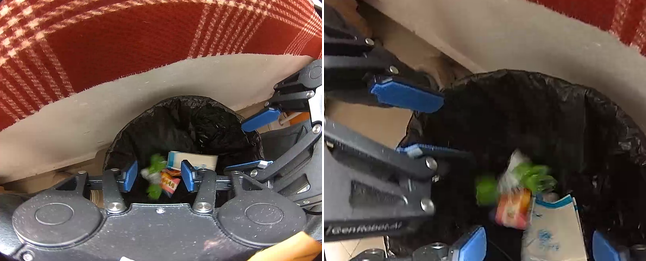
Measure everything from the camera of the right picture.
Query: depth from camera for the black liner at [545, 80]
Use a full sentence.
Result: The distance between the lens and the black liner at [545, 80] is 26.9 centimetres.
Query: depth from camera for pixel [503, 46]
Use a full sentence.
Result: The distance between the lens and pixel [503, 46] is 41.9 centimetres.
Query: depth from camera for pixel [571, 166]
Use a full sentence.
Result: The distance between the lens and pixel [571, 166] is 32.1 centimetres.
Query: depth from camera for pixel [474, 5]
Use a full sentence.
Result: The distance between the lens and pixel [474, 5] is 37.0 centimetres.
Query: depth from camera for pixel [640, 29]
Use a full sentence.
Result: The distance between the lens and pixel [640, 29] is 11.6 centimetres.
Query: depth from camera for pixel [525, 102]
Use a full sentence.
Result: The distance between the lens and pixel [525, 102] is 30.7 centimetres.
